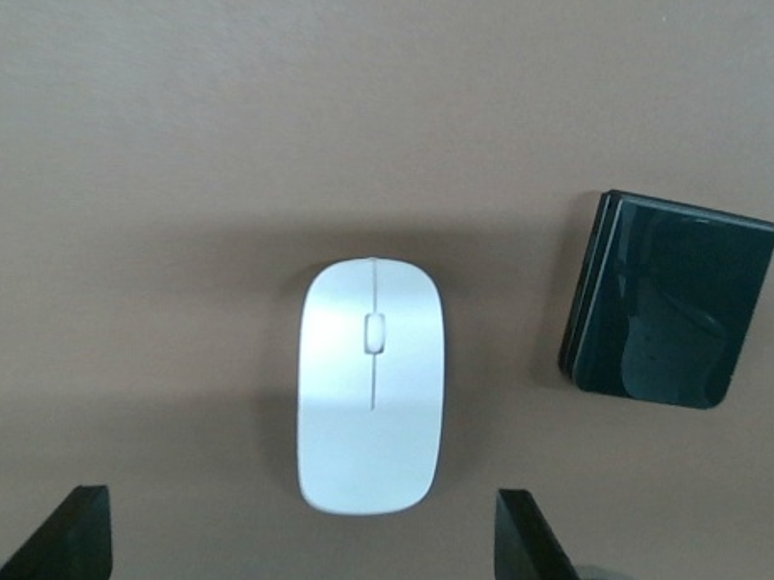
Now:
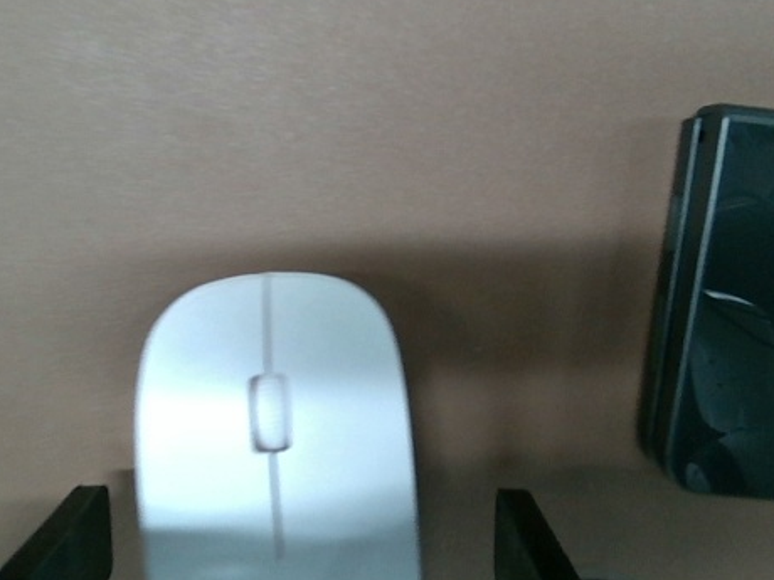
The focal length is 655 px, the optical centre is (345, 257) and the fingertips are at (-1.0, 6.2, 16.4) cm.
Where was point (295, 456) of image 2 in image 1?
[385, 356]
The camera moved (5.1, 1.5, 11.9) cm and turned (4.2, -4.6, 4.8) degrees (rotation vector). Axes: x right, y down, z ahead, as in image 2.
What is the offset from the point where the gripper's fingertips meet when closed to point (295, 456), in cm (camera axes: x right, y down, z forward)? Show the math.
Same point in image 1: (385, 356)
Lens distortion: small
With the camera's turn undone = (385, 356) rotated by (-4.2, 4.6, -4.8) degrees = (449, 401)
Parallax in x = 449 - 295 = 154 px
Pixels from centre = 449 - 345 = 104 px
Depth = (focal length * move right - pixels from centre * move ahead) / parallax = (655 * 5.1 - 104 * 11.9) / 154 = (3340.5 - 1237.6) / 154 = 2102.9 / 154 = 13.7 cm
Right of the camera = (x - centre x) * depth / focal length = (295 - 345) * 13.7 / 655 = -1.0 cm
Down from the camera = (y - centre y) * depth / focal length = (456 - 257) * 13.7 / 655 = 4.2 cm
Offset = (right, down, depth) - fingertips = (-1.0, 4.2, 13.7) - (-1.0, 6.2, 16.4) = (0.0, -2.0, -2.7) cm
Between the fingers? no
